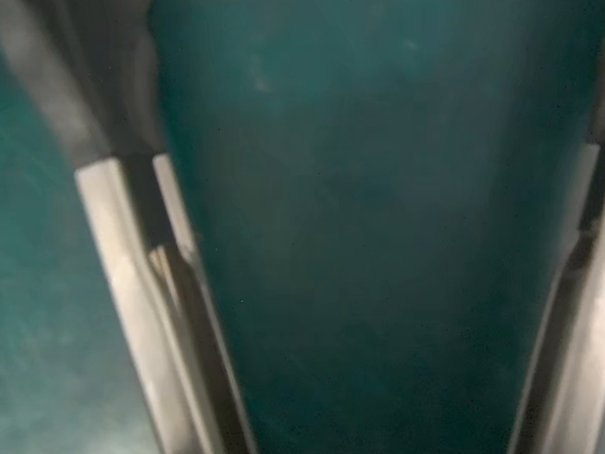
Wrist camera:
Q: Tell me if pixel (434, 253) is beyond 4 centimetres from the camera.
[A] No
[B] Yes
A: B
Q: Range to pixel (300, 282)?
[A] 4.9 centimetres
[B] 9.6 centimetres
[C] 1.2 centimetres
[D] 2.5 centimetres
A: B
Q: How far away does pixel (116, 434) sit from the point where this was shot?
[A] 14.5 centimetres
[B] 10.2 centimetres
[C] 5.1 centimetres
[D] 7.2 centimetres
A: B
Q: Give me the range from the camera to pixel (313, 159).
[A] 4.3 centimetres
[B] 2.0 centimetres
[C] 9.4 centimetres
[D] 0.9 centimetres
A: C
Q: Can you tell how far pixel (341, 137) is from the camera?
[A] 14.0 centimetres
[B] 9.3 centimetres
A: B
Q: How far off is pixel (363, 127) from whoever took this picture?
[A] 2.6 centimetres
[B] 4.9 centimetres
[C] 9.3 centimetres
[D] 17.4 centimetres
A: C
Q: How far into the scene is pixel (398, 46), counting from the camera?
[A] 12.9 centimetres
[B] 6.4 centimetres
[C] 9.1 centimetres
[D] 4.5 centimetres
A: C
